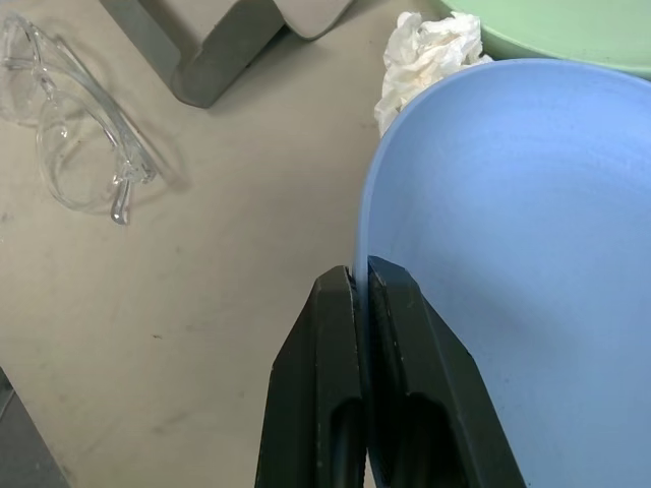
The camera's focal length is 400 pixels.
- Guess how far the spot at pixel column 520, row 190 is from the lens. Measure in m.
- Approx. 0.141 m
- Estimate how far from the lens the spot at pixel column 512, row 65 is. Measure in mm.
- Approx. 134 mm
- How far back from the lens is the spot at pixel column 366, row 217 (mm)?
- Approx. 96 mm
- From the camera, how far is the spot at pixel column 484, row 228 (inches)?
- Approx. 5.2 in
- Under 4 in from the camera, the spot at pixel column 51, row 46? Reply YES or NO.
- NO
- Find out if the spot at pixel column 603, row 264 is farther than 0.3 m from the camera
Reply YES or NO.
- NO
